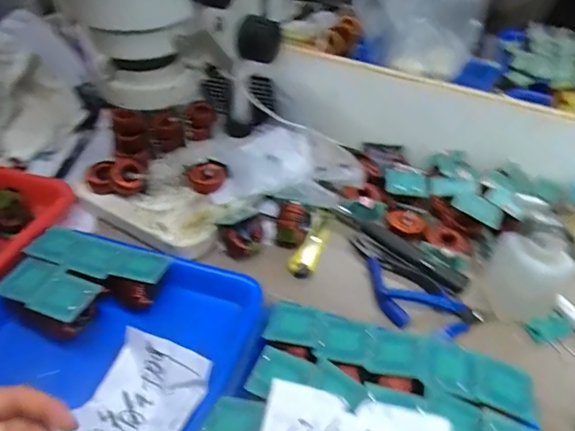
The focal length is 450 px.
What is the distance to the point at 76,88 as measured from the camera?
2.330 ft

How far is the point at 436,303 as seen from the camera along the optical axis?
475 millimetres

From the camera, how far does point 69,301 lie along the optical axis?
16.26 inches

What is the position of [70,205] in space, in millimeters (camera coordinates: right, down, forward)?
(-262, -13, 546)

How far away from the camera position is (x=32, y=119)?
687 millimetres

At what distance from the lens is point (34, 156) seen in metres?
0.635

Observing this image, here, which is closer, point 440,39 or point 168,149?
point 168,149

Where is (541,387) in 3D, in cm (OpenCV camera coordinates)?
(23.5, 15.9, 41.9)

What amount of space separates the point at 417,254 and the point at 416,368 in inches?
6.40

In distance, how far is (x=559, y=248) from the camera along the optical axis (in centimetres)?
42.9

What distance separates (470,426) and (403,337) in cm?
8.7

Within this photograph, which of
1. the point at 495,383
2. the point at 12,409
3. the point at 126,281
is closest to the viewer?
the point at 12,409

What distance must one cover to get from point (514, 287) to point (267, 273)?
0.879ft

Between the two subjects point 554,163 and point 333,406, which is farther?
point 554,163

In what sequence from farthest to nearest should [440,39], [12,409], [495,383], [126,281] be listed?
[440,39] → [126,281] → [495,383] → [12,409]

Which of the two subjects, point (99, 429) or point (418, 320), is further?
point (418, 320)

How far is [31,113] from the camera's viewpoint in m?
0.685

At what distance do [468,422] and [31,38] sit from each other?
2.294ft

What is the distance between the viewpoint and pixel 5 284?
0.429 metres

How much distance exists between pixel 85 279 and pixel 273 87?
0.383 m

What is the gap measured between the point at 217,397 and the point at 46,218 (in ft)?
1.030

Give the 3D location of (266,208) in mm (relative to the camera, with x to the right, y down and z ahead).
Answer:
(-27, -9, 585)

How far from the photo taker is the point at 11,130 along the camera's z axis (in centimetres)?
66.3
